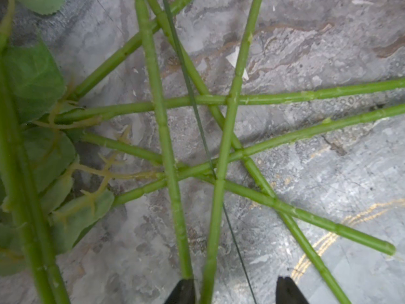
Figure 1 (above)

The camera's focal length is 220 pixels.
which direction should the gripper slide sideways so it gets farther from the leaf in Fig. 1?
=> right
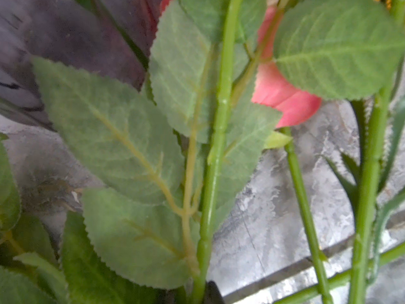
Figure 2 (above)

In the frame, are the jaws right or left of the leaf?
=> left
